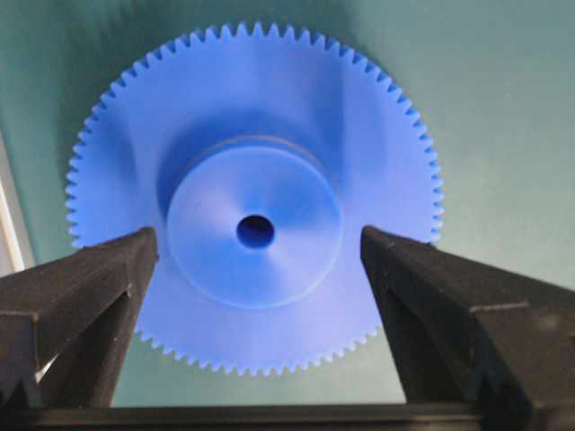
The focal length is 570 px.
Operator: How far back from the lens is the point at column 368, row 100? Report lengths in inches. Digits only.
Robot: 7.4
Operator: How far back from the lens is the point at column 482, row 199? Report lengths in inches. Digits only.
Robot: 8.4
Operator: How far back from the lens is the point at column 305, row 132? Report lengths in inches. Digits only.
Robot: 7.5
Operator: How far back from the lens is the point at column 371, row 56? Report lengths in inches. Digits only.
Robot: 7.6
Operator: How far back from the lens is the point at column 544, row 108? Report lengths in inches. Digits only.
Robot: 7.9
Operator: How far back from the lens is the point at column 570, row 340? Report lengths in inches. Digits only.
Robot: 3.5
